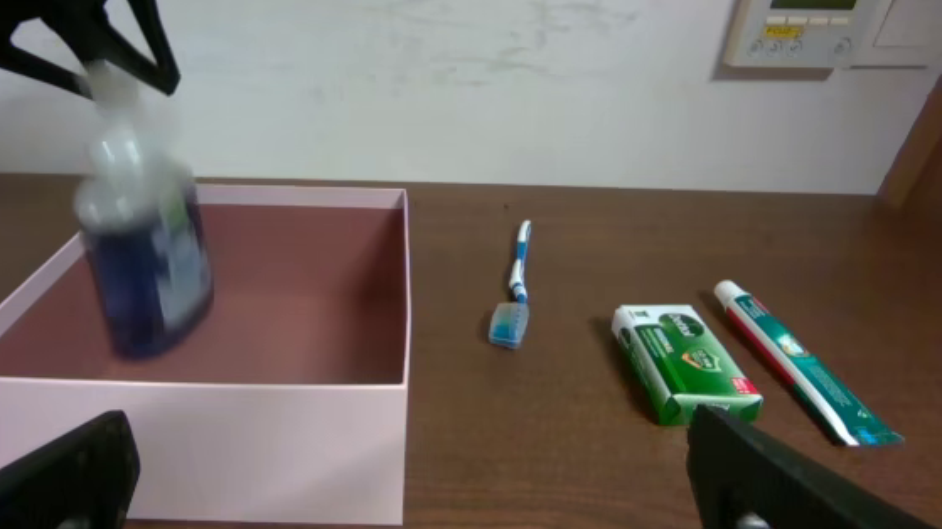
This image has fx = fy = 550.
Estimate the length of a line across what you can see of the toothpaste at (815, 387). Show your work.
Real size ≈ 13.8 cm
Edges: (714, 292), (876, 445)
Size in the image = √((876 − 714)² + (445 − 292)²) = 223 px
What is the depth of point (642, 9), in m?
0.54
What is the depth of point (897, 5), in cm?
52.4
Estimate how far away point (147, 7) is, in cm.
27.4
